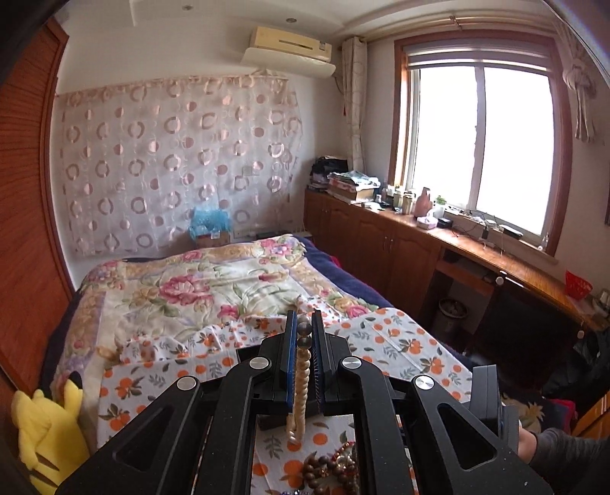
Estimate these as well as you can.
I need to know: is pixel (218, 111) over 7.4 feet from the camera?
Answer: No.
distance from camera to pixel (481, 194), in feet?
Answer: 4.3
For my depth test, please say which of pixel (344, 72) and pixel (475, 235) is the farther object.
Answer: pixel (344, 72)
